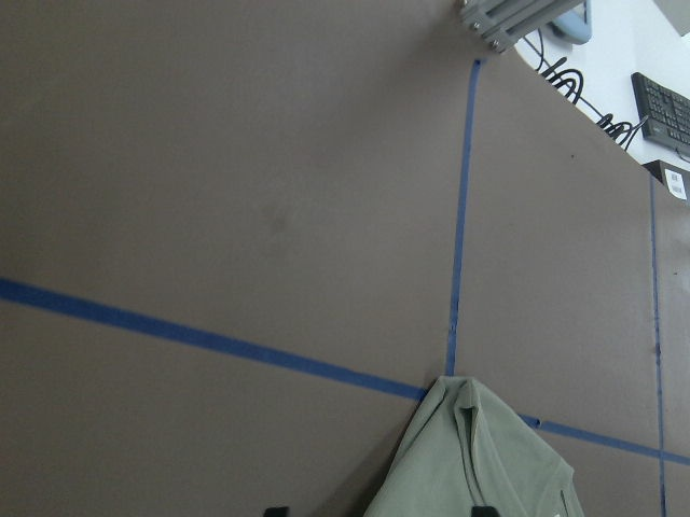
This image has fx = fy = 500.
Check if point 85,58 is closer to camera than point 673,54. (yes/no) yes
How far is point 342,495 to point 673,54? 141.1 cm
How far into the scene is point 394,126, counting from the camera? 41.6 cm
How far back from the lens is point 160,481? 25.8 cm
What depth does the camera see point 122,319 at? 25.7 cm
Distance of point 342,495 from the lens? 32.3 cm
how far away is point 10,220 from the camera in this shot 23.6 cm
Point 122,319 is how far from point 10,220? 6.9 cm
